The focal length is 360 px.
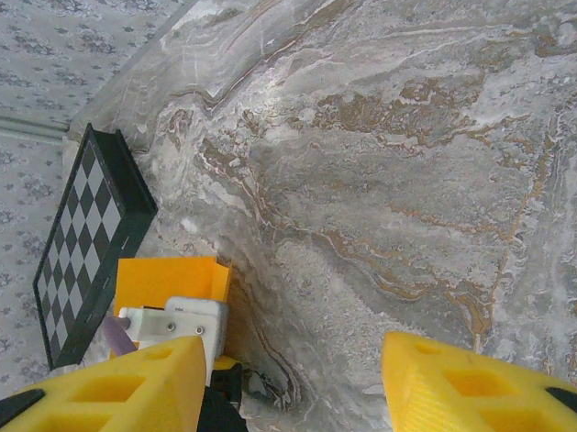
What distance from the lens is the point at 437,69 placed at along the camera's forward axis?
8.67 inches

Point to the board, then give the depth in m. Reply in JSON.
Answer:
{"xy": [83, 243], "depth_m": 0.498}

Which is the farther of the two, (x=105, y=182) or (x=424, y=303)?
(x=105, y=182)

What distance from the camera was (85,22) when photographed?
1.544 ft

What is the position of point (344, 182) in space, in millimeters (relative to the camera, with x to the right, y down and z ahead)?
(41, -25, 263)

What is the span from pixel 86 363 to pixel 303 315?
477 mm

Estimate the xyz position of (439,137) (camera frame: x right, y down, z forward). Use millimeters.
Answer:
(92, -48, 217)

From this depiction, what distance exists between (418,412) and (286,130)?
261mm

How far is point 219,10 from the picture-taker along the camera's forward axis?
376 millimetres

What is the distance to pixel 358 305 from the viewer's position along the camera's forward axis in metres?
0.250

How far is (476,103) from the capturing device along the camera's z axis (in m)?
0.204

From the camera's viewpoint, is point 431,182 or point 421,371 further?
point 431,182

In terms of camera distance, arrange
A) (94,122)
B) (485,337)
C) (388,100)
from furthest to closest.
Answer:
(94,122) > (388,100) > (485,337)

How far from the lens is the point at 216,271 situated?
0.325 meters

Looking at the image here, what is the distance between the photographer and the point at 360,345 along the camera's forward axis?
24.8 cm

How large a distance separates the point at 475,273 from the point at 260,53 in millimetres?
261

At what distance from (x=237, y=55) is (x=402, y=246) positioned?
0.820 ft

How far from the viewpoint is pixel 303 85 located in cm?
29.3
